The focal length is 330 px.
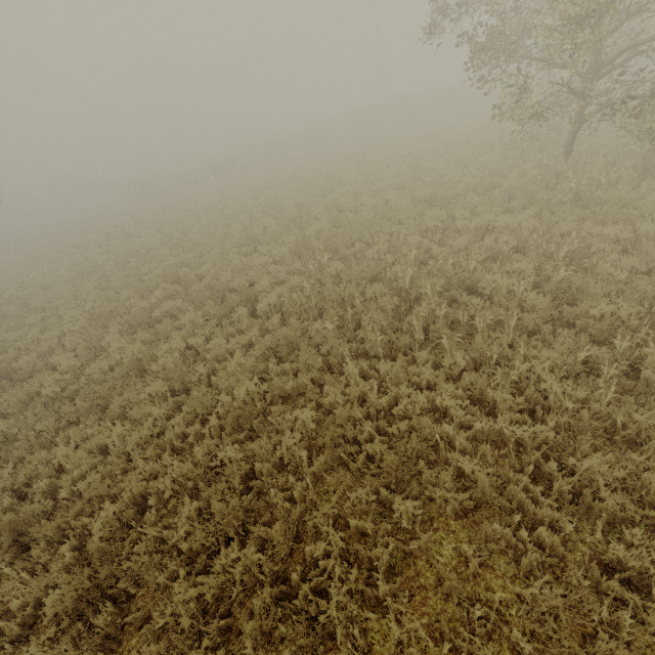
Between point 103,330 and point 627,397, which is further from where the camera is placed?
point 103,330

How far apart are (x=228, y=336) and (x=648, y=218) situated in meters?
10.3

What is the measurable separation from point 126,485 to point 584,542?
630cm

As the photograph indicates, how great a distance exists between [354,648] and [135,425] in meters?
5.36

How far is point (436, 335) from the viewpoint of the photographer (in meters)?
6.25

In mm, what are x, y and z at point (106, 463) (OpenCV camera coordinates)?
(-3909, 2404, 5805)

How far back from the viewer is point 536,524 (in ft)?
12.5

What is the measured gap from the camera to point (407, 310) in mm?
7008

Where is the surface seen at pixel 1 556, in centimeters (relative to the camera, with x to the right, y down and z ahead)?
(-499, 350, 501)

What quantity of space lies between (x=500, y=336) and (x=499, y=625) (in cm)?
402

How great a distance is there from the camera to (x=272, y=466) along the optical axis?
16.5 feet

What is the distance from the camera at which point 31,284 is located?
16.0 meters

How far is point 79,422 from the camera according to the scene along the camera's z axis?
7391 mm

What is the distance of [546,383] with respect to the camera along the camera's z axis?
15.6 feet

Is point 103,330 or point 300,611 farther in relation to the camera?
point 103,330

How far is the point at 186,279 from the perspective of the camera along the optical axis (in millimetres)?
11195

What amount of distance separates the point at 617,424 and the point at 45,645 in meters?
7.52

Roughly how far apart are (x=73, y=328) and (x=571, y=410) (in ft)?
43.9

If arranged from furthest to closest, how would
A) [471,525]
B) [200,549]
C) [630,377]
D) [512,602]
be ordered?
[630,377], [200,549], [471,525], [512,602]

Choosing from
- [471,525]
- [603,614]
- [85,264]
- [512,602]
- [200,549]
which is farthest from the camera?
[85,264]
